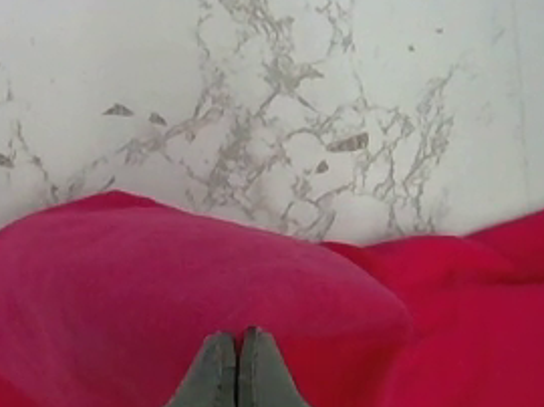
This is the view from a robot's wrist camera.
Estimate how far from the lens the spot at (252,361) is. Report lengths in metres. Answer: 0.125 metres
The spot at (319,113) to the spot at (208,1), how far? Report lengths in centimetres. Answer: 8.4 centimetres
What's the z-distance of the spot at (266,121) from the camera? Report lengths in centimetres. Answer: 42.5 centimetres
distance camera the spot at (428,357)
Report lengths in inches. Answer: 16.3 inches
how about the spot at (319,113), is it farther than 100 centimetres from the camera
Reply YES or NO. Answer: NO
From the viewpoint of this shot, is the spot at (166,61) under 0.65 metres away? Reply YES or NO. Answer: YES
